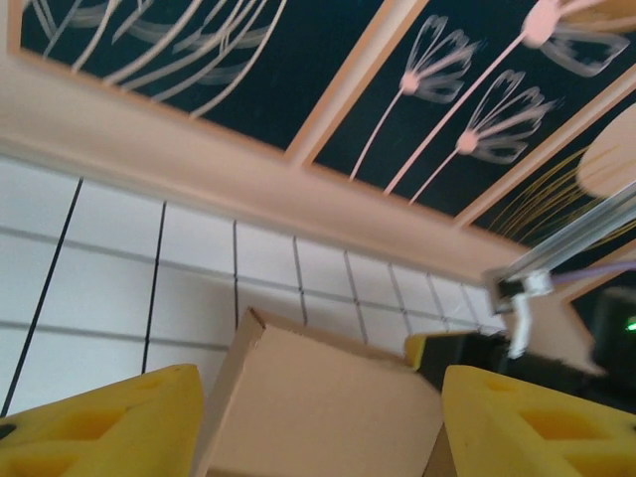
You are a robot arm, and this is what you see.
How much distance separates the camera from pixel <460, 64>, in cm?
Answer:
about 48.0 centimeters
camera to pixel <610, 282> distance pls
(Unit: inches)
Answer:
about 29.0 inches
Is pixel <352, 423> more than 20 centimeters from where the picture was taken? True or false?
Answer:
true
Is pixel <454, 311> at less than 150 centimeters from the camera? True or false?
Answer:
true
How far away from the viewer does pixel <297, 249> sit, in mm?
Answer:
about 610 millimeters
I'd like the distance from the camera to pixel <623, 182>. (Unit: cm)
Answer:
about 70.6 centimeters
